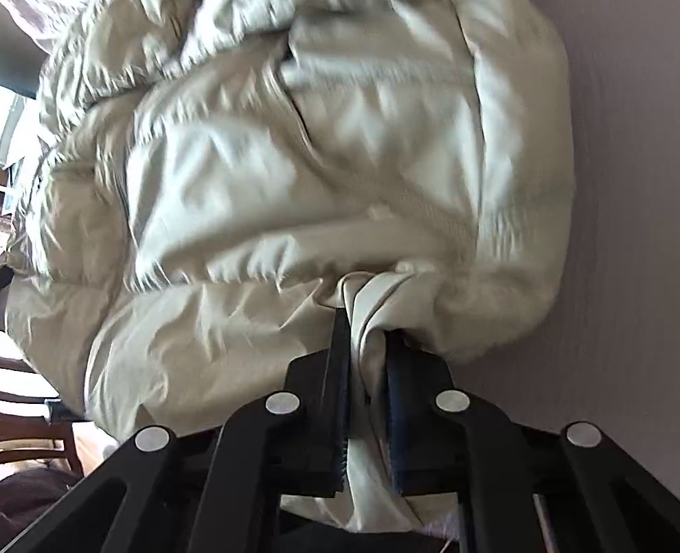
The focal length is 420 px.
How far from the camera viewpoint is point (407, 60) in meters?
0.134

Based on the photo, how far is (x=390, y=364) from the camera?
3.86 inches

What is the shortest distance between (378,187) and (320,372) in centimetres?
6.9

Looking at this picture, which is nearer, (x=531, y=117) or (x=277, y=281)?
(x=531, y=117)

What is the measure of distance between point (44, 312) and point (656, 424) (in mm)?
366

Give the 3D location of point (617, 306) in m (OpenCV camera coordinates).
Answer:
(0.110, 0.016, 0.144)

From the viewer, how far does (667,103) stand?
0.130m

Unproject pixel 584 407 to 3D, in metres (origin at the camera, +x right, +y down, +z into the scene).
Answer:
(0.098, 0.057, 0.148)

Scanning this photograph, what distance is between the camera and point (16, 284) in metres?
0.276

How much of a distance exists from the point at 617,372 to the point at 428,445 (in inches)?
4.51

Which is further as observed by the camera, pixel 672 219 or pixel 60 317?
pixel 60 317

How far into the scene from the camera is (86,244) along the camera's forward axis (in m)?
0.257

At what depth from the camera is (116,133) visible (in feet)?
0.791

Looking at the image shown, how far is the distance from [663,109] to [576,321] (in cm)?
10.0

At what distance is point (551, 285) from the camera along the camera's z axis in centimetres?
11.6

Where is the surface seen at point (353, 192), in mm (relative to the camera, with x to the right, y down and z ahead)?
(4, -28, 141)

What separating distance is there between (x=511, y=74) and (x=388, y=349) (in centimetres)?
9.1

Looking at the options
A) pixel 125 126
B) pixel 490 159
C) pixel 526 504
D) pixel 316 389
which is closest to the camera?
pixel 526 504

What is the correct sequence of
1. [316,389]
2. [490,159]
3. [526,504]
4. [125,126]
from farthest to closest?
[125,126]
[490,159]
[316,389]
[526,504]

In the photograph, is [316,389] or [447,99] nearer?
[316,389]

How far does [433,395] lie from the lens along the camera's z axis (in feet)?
0.282

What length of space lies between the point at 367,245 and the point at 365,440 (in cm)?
6.1

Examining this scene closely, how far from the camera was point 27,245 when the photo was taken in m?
0.282
